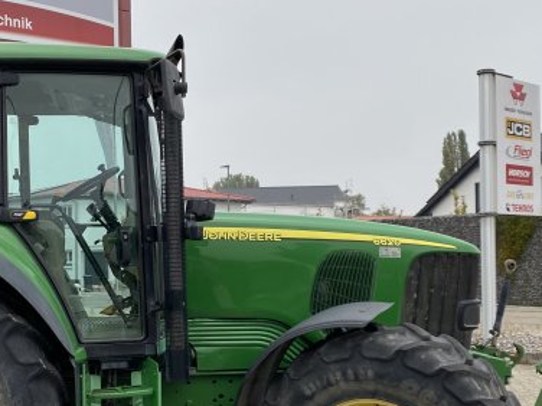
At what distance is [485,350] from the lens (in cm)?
479

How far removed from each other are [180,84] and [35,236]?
2.98 ft

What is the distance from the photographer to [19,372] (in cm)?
331

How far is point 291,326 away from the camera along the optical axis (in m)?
4.28

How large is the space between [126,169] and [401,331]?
140 cm

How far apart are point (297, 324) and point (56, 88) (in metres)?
1.56

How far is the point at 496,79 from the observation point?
37.7ft

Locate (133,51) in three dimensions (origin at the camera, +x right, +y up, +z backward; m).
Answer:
(-0.60, 0.66, -3.81)

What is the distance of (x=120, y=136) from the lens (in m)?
3.81

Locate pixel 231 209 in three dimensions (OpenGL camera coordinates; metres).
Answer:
(-0.23, -0.04, -4.93)

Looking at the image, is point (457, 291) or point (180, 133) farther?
point (457, 291)

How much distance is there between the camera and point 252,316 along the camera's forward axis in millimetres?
4239

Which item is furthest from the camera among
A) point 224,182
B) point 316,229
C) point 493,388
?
point 224,182

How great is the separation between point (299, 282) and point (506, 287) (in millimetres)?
1684

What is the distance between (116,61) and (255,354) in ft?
5.06

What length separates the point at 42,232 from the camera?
3683mm

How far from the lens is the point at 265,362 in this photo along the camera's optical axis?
153 inches

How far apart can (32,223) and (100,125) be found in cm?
53

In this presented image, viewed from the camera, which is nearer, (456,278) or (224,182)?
(456,278)

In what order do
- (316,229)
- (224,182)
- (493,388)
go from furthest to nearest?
1. (224,182)
2. (316,229)
3. (493,388)

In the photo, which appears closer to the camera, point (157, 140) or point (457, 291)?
point (157, 140)

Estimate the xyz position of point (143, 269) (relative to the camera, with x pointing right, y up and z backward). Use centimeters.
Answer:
(-56, -29, -378)

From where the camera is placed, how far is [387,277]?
4.47m
